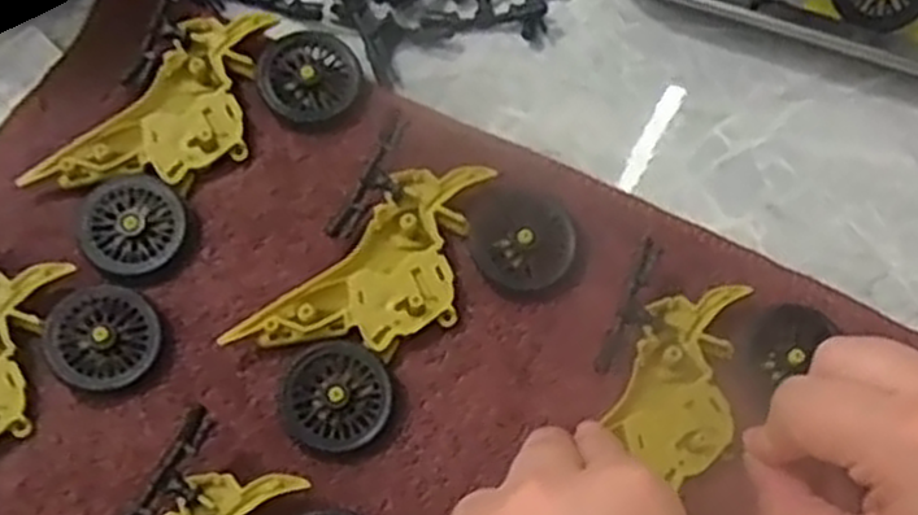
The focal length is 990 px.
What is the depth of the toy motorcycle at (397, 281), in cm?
33.5
